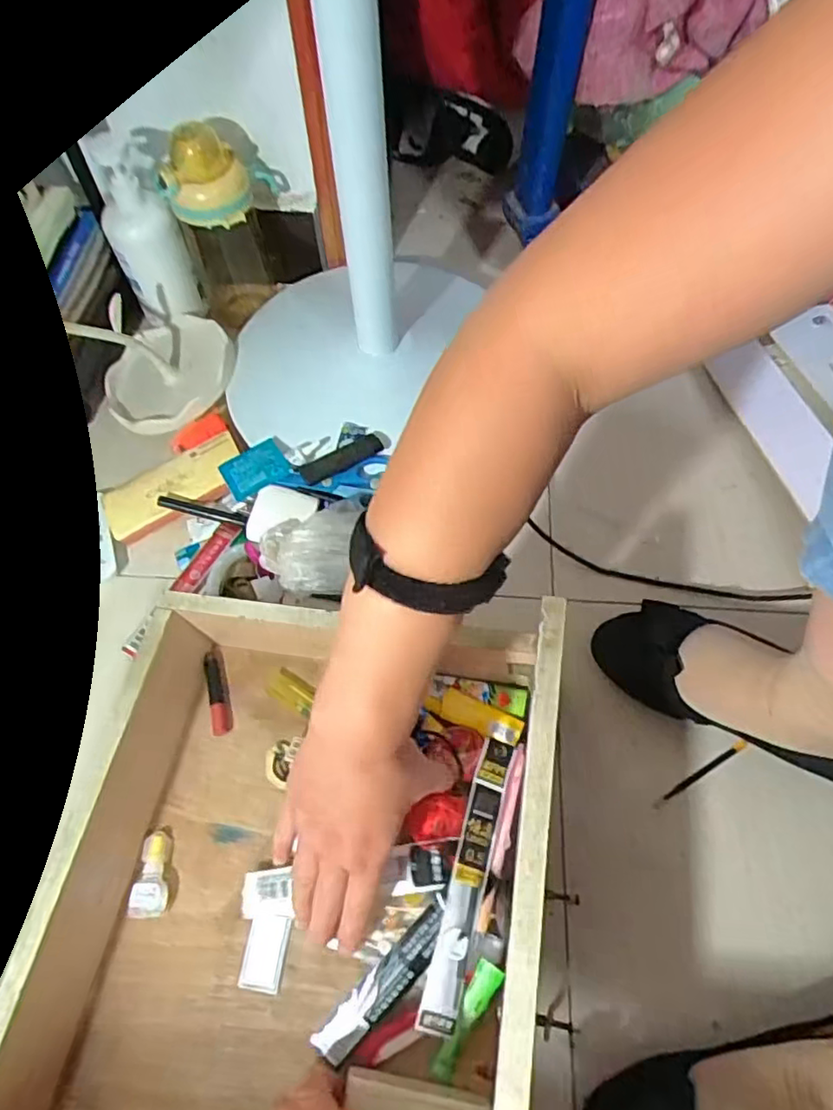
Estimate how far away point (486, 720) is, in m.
0.472
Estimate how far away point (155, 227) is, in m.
0.603
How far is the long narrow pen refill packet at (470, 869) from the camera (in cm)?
40.9
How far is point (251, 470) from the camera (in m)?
0.574
